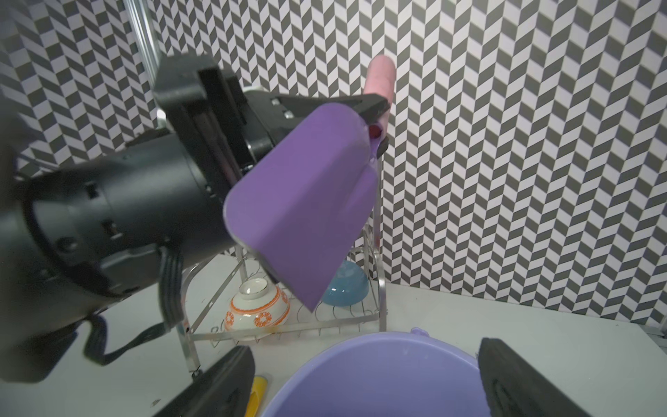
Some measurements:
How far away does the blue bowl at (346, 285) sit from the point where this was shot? 18.0 inches
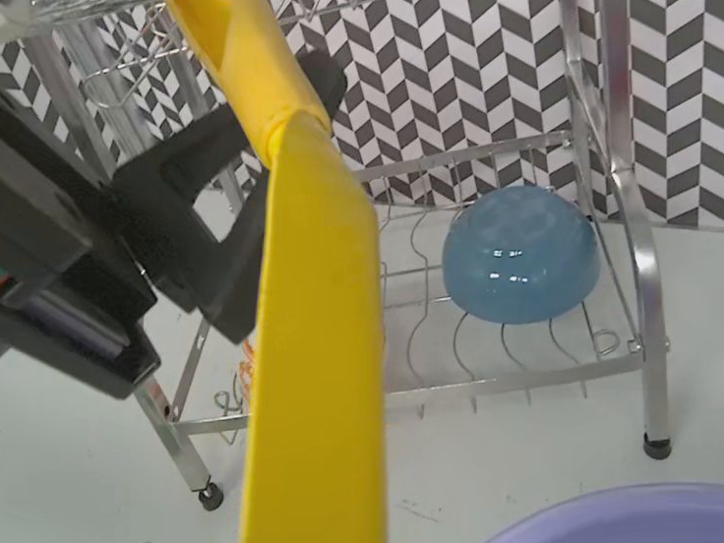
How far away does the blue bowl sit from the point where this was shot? 17.6 inches
